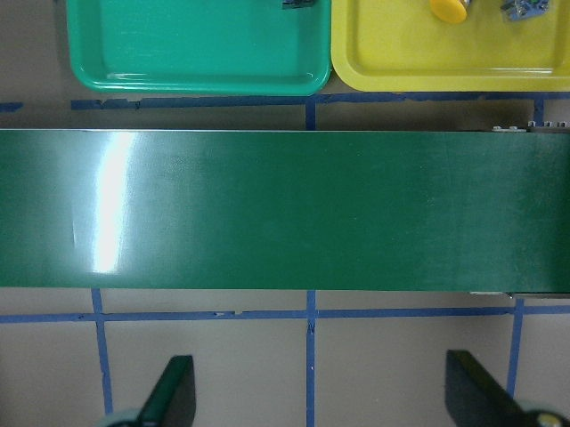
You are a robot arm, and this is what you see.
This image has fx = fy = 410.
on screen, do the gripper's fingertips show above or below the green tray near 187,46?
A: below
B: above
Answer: A
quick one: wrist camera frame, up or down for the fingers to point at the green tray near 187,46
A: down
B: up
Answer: B
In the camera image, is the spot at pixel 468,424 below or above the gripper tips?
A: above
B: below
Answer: B
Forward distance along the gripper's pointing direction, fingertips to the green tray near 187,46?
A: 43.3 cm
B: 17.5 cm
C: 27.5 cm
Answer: C
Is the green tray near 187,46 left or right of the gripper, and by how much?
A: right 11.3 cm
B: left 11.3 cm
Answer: B
